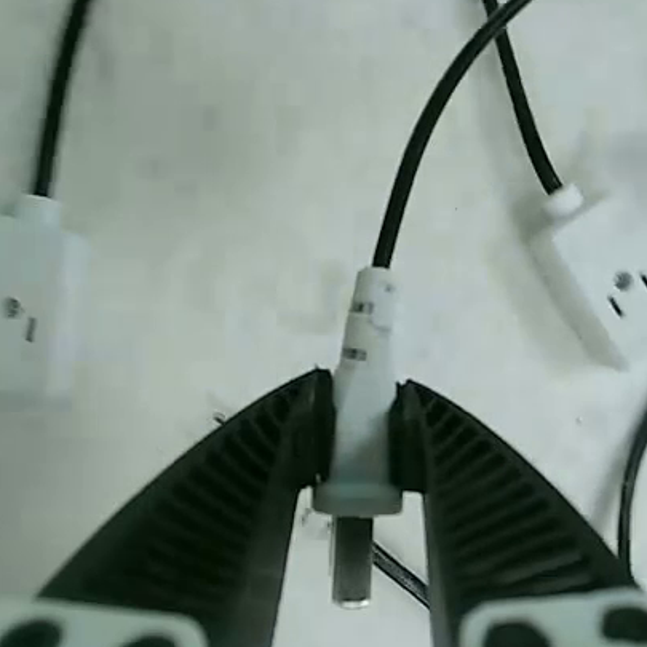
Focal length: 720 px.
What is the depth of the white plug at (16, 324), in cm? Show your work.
Actual size ≈ 5.8 cm
Endpoints: (6, 394), (37, 196)
Size in pixels = √((37 − 6)² + (394 − 196)²) = 200 px
Distance = focal length × actual size / size in pixels = 720 × 5.8 / 200 = 20.9 cm
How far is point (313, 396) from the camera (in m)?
0.126
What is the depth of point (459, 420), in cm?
12.3
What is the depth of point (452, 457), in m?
0.112
